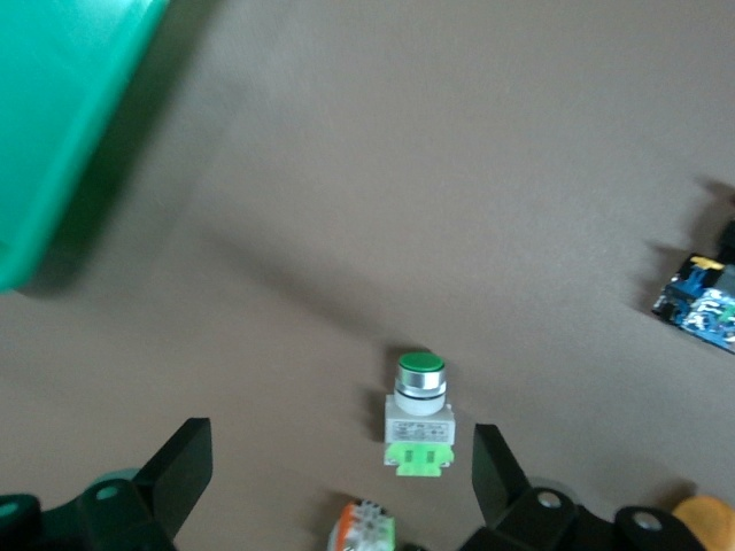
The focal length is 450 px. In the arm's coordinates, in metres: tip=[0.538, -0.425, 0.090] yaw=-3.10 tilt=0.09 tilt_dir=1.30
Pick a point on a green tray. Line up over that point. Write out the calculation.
Green tray: pixel (70, 52)
Going straight down, the gripper lands at: (357, 358)
Offset right in the image ~ -0.143 m
Offset up in the image ~ 0.169 m
Image right, in the arm's axes = (cos(yaw), sin(yaw)) = (cos(-3.10), sin(-3.10)) = (-0.999, -0.042)
Image up, in the arm's axes = (-sin(yaw), cos(yaw)) = (0.042, -0.999)
Move = offset right * image right + offset up * image up = -0.143 * (-0.999, -0.042) + 0.169 * (0.042, -0.999) = (0.150, -0.163) m
Goal = tip + move = (0.538, -0.425) + (0.150, -0.163) = (0.688, -0.588) m
Length of the move = sqrt(0.150**2 + (-0.163)**2) = 0.222 m
Lined up before the move (within 0.02 m)? 0.222 >= 0.02, so no
